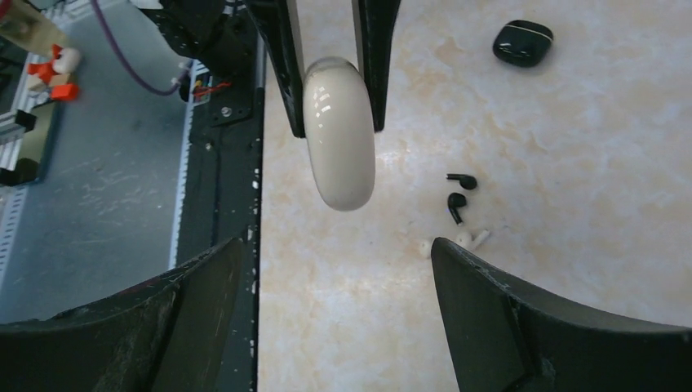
Q1. With the gripper opened to 0.04 m, will the black charging case fit between the fingers? Return JSON.
A1. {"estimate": false}

Q2. Looking at this photo, what's the depth of the black charging case (m)? Return JSON.
A2. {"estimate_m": 0.351}

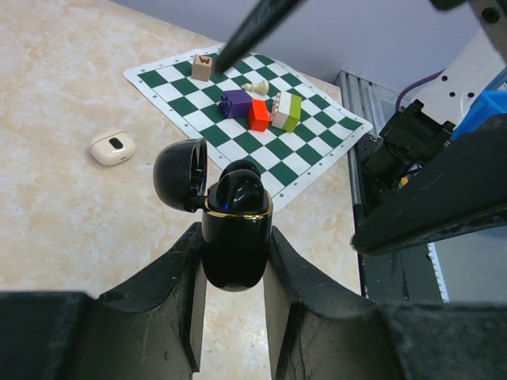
Q3. Looking at this photo, what's the depth of the green-white block at pixel x=286, y=111 (m)? Return JSON.
A3. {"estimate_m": 0.560}

